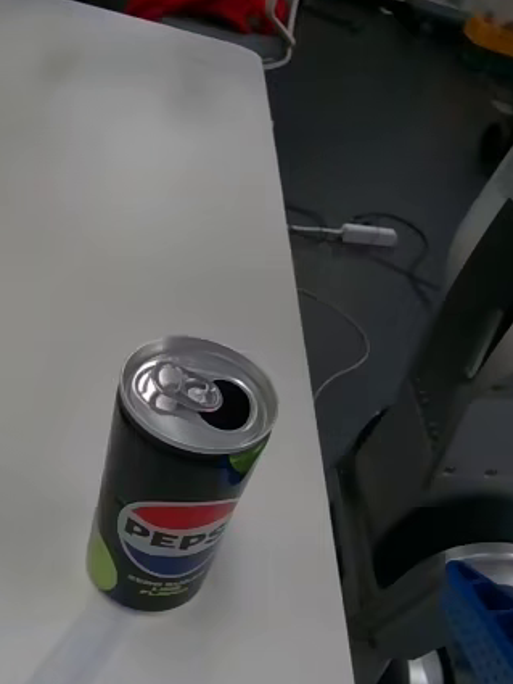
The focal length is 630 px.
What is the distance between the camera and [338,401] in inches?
66.58

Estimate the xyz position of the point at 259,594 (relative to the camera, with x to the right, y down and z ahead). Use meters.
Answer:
(0.002, 0.110, 0.265)

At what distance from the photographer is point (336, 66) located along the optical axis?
161.68 inches

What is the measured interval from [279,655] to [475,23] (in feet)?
18.448

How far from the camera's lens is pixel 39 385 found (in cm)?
32.3

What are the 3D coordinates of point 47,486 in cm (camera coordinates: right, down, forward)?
(-9.5, 6.6, 27.7)

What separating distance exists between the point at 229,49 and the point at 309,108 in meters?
2.653

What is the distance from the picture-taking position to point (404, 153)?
323.2cm

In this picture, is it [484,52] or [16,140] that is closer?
[16,140]

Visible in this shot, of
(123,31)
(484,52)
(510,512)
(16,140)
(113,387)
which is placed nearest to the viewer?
(113,387)

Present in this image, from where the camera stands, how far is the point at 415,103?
153.95 inches

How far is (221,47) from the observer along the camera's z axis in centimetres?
88.5

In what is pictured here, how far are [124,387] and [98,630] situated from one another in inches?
4.23

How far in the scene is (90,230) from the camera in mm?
451

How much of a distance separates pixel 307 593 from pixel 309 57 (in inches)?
168.68

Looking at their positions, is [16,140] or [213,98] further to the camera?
[213,98]

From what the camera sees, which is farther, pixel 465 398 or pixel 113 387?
pixel 465 398

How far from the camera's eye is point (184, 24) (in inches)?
93.34

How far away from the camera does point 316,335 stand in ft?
6.196

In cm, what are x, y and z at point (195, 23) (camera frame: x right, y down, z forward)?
(-22.6, -114.9, 239.7)

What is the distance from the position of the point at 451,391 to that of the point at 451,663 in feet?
1.401

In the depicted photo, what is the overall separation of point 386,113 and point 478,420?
3.520 metres

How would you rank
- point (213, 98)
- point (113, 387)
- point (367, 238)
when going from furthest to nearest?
point (367, 238) → point (213, 98) → point (113, 387)
